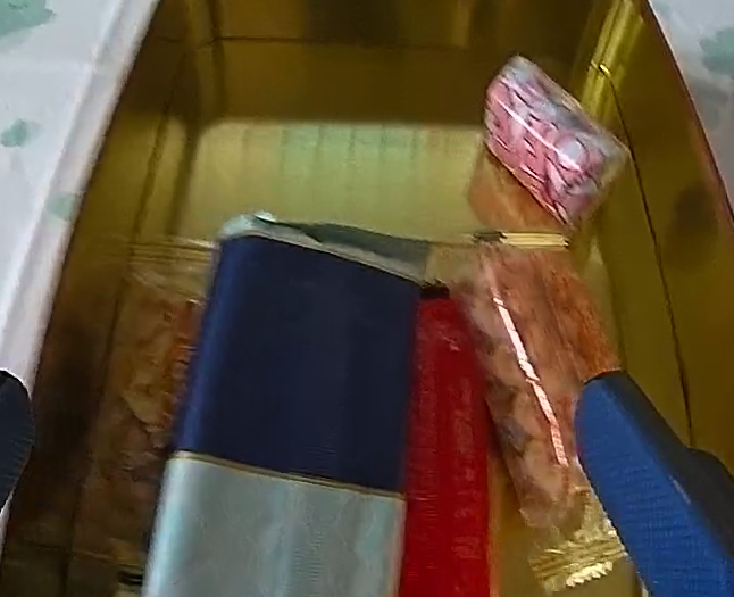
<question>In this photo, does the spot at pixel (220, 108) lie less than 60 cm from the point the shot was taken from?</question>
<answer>Yes.</answer>
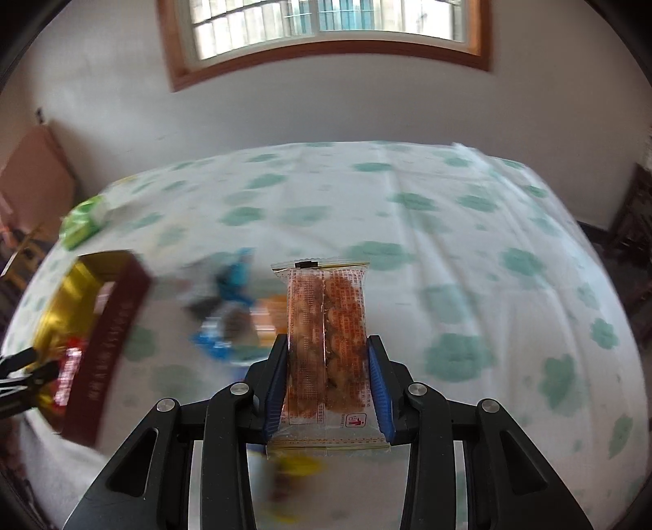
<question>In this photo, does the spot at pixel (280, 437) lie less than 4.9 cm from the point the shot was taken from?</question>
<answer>No.</answer>
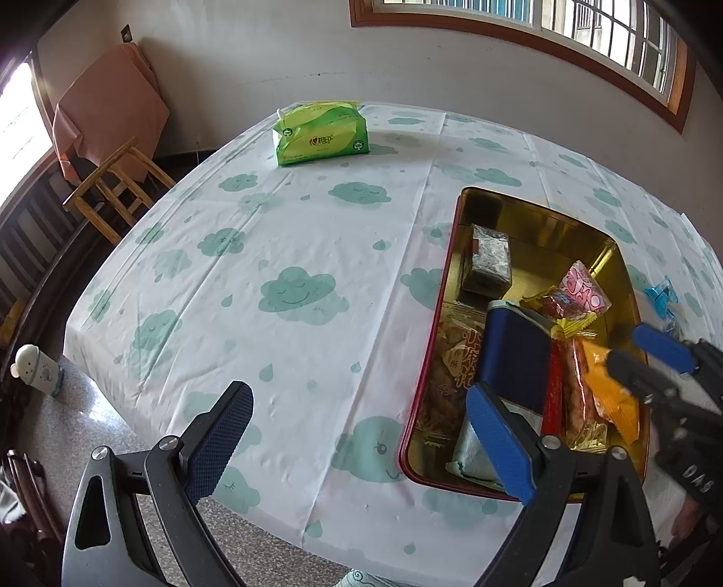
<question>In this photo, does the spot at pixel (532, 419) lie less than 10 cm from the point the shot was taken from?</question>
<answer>No.</answer>
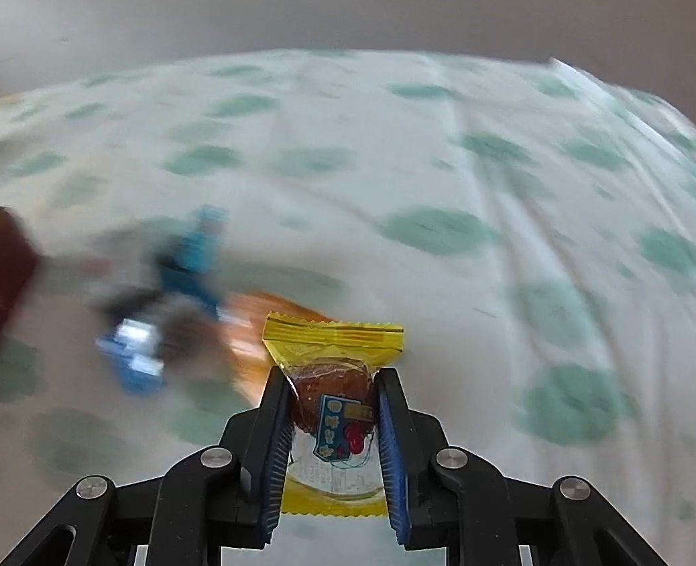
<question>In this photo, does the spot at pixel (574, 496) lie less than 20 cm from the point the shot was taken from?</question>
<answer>Yes.</answer>
